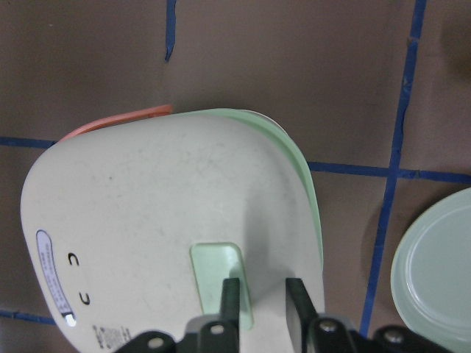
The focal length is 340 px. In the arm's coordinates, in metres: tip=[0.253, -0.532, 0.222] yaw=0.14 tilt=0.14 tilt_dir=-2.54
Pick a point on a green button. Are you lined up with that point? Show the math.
Green button: pixel (213, 272)
Where the gripper would land: (264, 287)
Error right in the picture ≈ -0.028 m
Error up in the picture ≈ 0.005 m
Picture right, in the arm's axes = (cos(yaw), sin(yaw)) = (cos(0.14), sin(0.14)) = (0.990, 0.140)
Picture up, in the arm's axes = (-sin(yaw), cos(yaw)) = (-0.140, 0.990)
Move = error right * picture right + error up * picture up = -0.028 * (0.990, 0.140) + 0.005 * (-0.140, 0.990) = (-0.028, 0.001) m
Goal = tip + move = (0.253, -0.532) + (-0.028, 0.001) = (0.225, -0.531) m
Length of the move = sqrt((-0.028)^2 + 0.001^2) = 0.028 m
Lined up (within 0.02 m)? 0.028 >= 0.02, so no
